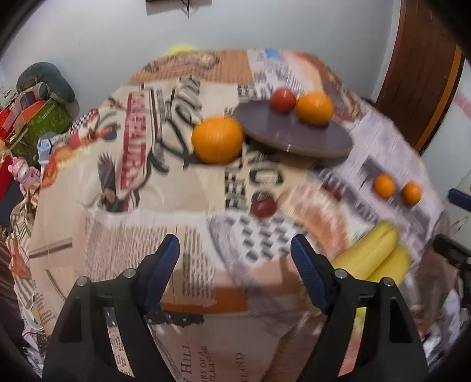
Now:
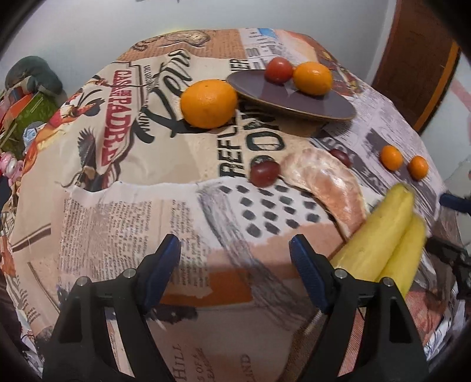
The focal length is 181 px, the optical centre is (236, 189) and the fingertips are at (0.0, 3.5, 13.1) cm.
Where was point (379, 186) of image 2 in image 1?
[369, 215]
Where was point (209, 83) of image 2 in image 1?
[217, 121]
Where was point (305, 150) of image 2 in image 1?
[300, 186]
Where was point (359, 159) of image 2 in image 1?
[352, 189]
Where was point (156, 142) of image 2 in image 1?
[170, 174]
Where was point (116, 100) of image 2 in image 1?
[131, 126]
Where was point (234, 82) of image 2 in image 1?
[241, 115]
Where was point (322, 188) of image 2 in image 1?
[311, 221]
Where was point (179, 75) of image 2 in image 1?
[190, 103]
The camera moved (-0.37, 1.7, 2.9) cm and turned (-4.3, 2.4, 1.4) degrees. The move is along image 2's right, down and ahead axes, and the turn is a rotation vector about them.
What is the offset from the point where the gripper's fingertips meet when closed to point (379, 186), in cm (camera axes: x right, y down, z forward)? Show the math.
Match in image 1: (369, 215)
Lens distortion: too large to triangulate
Estimated depth ≈ 15.4 cm
Right of the camera ≈ 15.9 cm
Down from the camera ≈ -0.3 cm
From the fingertips = (right, down, depth) - fingertips = (15.9, -0.3, 15.4) - (0.0, 3.5, 13.1) = (15.9, -3.8, 2.3) cm
Is that point where the fingertips would close? no
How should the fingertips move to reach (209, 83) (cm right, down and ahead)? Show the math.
Match in image 1: (217, 121)
Lens distortion: too large to triangulate
Estimated depth ≈ 17.0 cm
Right of the camera ≈ -2.8 cm
Down from the camera ≈ -11.5 cm
From the fingertips = (right, down, depth) - fingertips = (-2.8, -11.5, 17.0) - (0.0, 3.5, 13.1) = (-2.8, -15.0, 3.9) cm
Is that point where the fingertips would close? no
